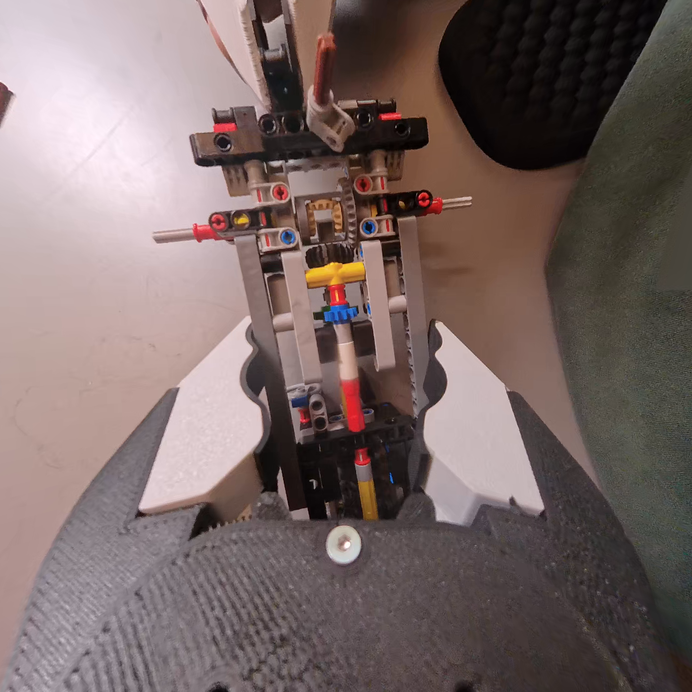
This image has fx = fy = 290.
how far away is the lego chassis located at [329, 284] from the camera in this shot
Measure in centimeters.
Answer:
11.8
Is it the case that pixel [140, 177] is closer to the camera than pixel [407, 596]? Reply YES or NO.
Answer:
NO.
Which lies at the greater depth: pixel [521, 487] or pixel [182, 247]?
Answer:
pixel [182, 247]
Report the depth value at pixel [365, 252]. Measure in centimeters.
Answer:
11.7
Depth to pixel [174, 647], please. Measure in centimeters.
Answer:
3.9
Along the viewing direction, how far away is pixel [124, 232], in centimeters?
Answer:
17.6
